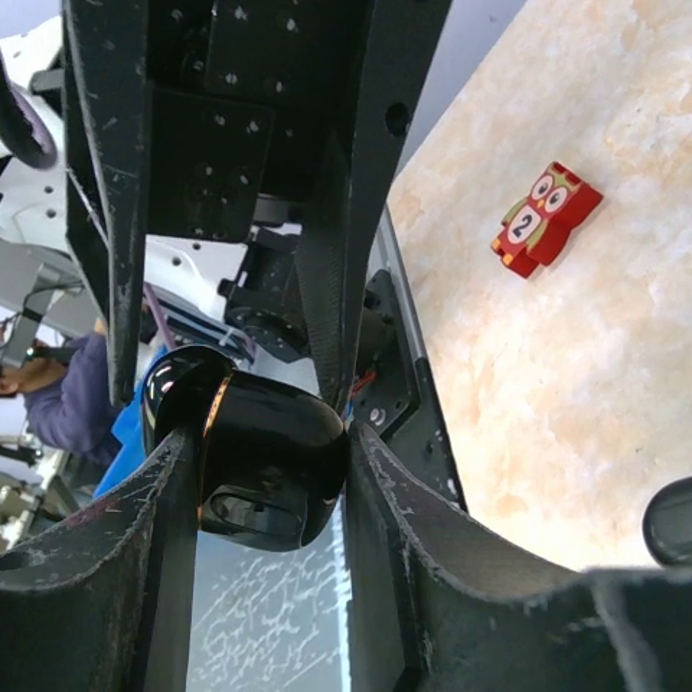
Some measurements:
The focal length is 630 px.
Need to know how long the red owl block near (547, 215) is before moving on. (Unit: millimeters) 68
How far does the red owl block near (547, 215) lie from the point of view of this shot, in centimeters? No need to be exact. 40
